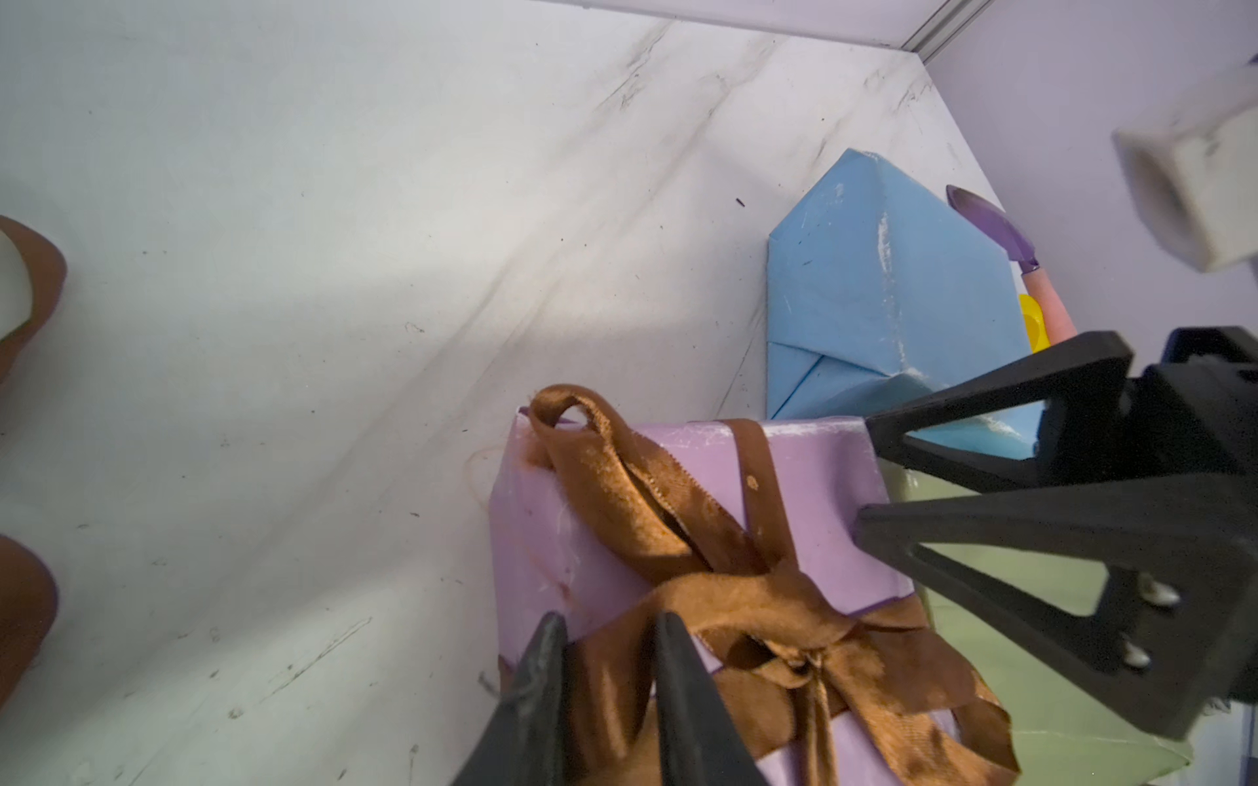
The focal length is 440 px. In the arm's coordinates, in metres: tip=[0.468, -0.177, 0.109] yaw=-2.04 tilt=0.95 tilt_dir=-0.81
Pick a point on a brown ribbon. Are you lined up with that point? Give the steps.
Brown ribbon: pixel (810, 661)
Where the gripper would land if it went straight down: (619, 637)
Gap right in the picture ≈ 0.059 m
Gap up in the picture ≈ -0.008 m
Picture right, in the arm's axes = (cos(yaw), sin(yaw)) = (cos(-2.04), sin(-2.04)) = (-0.452, -0.892)
Picture up, in the arm's axes = (-sin(yaw), cos(yaw)) = (0.892, -0.452)
Move = gap right × picture right + gap up × picture up = 0.059 × (-0.452, -0.892) + (-0.008) × (0.892, -0.452) = (-0.034, -0.049) m
Target = tip + move = (0.468, -0.177) + (-0.034, -0.049) = (0.434, -0.226) m
Length of the move = √((-0.034)² + (-0.049)²) = 0.060 m
Lined up (within 0.02 m)? 0.060 ≥ 0.02, so no
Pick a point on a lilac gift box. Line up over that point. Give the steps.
Lilac gift box: pixel (565, 558)
Where the gripper would land if it went straight down: (619, 637)
Gap right in the picture ≈ -0.010 m
Gap up in the picture ≈ 0.016 m
Picture right, in the arm's axes = (cos(yaw), sin(yaw)) = (cos(-2.04), sin(-2.04)) = (-0.452, -0.892)
Picture up, in the arm's axes = (-sin(yaw), cos(yaw)) = (0.892, -0.452)
Move = gap right × picture right + gap up × picture up = -0.010 × (-0.452, -0.892) + 0.016 × (0.892, -0.452) = (0.019, 0.002) m
Target = tip + move = (0.468, -0.177) + (0.019, 0.002) = (0.487, -0.175) m
Length of the move = √(0.019² + 0.002²) = 0.019 m
Lined up before the move (within 0.02 m)? 0.019 < 0.02, so yes
